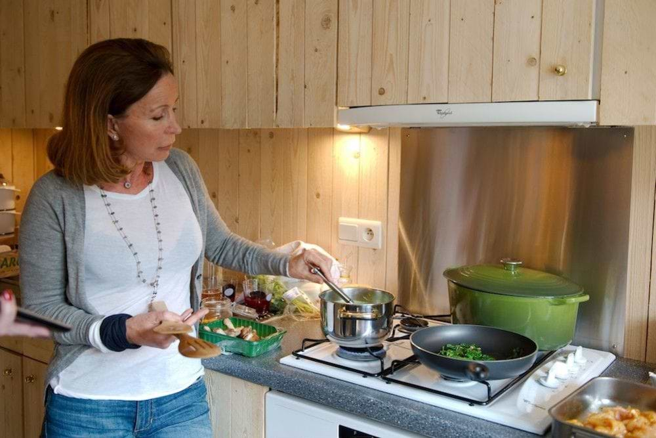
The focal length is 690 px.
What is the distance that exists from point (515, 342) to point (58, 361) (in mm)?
1027

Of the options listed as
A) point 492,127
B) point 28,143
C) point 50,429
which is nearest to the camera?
point 50,429

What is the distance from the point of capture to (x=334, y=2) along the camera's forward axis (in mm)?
1780

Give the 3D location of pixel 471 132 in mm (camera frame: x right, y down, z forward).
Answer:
(407, -243, 1937)

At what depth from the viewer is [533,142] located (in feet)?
6.01

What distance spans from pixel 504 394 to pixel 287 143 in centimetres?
123

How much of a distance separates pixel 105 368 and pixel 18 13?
1.70 metres

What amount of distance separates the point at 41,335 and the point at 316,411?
90cm

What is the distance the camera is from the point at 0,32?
268 cm

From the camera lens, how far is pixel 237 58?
199cm

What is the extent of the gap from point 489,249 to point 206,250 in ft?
2.59

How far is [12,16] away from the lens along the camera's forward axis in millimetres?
2621

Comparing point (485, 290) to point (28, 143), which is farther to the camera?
point (28, 143)

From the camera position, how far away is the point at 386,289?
2.18m

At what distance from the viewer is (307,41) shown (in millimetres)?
1845

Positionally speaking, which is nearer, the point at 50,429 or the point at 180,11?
the point at 50,429

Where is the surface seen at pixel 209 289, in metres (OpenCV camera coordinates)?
(-0.39, 0.23, 2.27)

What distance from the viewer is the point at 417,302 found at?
6.89ft

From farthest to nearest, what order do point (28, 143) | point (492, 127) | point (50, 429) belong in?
point (28, 143), point (492, 127), point (50, 429)

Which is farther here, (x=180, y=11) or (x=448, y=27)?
(x=180, y=11)

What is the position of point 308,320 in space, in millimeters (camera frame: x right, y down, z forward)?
(-59, 308, 2090)

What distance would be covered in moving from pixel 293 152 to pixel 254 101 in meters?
0.41

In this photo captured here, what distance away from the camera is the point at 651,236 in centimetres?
168
